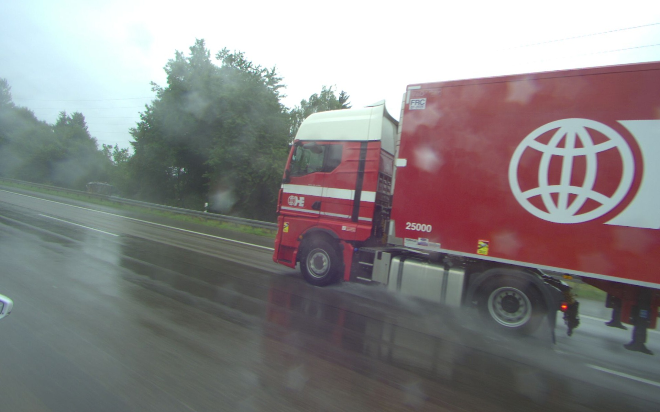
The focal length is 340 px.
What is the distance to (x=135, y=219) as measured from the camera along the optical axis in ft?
56.5

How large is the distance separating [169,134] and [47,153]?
28383 mm

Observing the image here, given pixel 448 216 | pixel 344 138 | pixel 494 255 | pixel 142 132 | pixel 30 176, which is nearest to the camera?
pixel 494 255

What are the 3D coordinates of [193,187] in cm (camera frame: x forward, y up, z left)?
(3969, 305, 1614)

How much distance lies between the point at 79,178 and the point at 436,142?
57056 millimetres

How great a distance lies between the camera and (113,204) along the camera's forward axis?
86.4 ft

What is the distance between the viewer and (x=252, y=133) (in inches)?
1073

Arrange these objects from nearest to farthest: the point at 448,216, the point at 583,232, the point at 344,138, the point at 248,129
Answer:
the point at 583,232, the point at 448,216, the point at 344,138, the point at 248,129

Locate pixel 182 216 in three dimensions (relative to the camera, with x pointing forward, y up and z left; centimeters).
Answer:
(2236, -8, 981)

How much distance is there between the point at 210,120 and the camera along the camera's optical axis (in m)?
30.1

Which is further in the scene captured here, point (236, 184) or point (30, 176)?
point (30, 176)

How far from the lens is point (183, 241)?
11.4m

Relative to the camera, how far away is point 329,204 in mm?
7177

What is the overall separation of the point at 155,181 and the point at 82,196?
814 centimetres

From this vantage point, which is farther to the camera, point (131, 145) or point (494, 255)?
point (131, 145)

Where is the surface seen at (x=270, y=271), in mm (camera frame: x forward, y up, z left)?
(8092, -1285, 1450)

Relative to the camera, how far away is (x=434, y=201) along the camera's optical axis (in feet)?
19.5

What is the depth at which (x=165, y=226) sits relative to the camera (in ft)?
52.8

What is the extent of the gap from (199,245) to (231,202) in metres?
21.1

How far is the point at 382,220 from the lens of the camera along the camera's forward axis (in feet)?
21.2

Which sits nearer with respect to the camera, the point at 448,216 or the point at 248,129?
the point at 448,216

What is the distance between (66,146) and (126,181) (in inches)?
613

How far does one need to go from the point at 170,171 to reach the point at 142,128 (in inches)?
173
